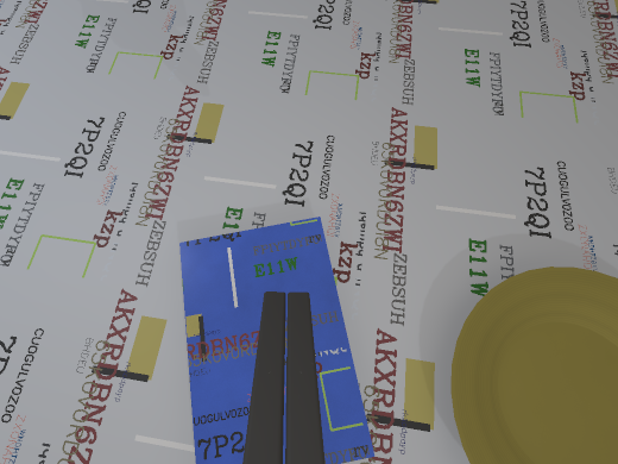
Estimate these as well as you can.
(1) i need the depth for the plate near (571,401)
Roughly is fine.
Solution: 207 mm
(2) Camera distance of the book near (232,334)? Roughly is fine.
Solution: 204 mm
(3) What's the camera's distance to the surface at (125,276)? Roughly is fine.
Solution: 228 mm
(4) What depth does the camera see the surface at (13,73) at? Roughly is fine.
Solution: 295 mm
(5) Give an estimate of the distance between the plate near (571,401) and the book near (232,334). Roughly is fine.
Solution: 262 mm
